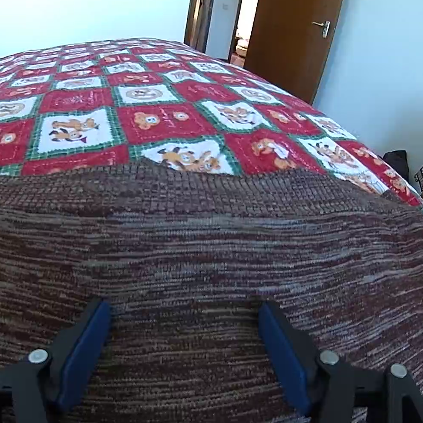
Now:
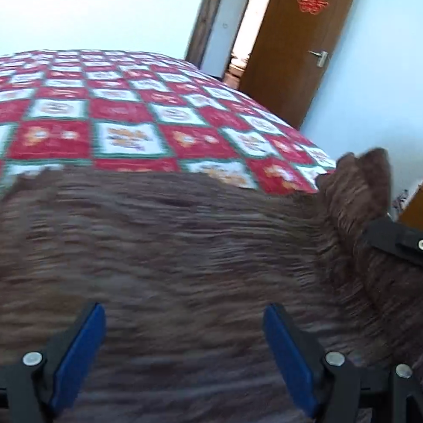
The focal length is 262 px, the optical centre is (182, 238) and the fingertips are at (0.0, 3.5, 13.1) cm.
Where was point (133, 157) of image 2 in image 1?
[71, 152]
